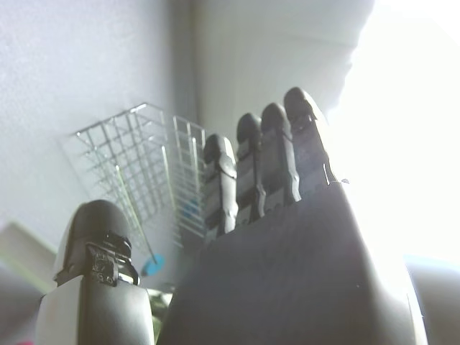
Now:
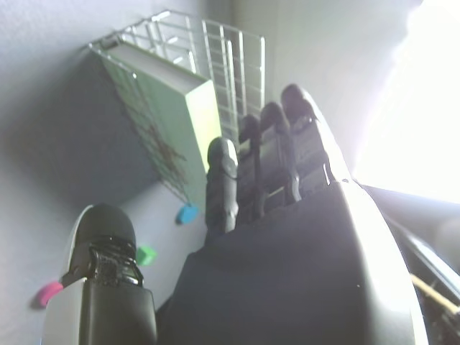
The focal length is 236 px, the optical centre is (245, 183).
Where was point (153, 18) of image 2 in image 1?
[132, 109]
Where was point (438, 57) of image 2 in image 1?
[356, 143]
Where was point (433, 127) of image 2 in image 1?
[361, 191]
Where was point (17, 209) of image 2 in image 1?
out of view
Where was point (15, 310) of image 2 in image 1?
out of view
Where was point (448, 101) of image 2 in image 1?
[368, 173]
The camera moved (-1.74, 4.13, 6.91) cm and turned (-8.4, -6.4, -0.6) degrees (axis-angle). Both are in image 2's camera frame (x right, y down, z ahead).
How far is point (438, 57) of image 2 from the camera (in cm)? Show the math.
Match in image 1: (356, 143)
Lens distortion: small
Corrected for the turn = (356, 143) rotated by (8.4, 6.4, 0.6) degrees = (396, 104)
Shift in y = 104 - 57 = 47 px
Pixels from centre = 104 - 183 = -79 px
Depth = (focal length × move down - pixels from centre × move ahead) / shift = (236 × 4.13 - (-79) × 6.91) / 47 = (974.68 - (-545.89)) / 47 = 1520.57 / 47 = 32.4 cm
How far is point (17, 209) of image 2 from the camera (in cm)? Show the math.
Match in image 1: out of view, so can't triangulate
Depth by eye ≈ 30.8 cm
